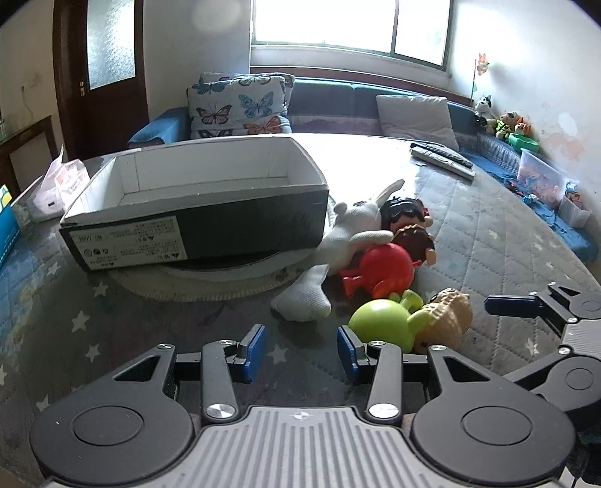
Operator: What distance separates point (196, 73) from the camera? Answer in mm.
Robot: 1554
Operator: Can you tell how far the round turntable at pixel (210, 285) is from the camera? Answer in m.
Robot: 0.256
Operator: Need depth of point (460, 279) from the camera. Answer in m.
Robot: 0.274
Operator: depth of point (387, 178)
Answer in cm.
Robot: 46.9
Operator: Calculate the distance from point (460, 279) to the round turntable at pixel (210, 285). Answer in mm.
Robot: 263
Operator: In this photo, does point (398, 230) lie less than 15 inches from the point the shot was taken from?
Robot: yep
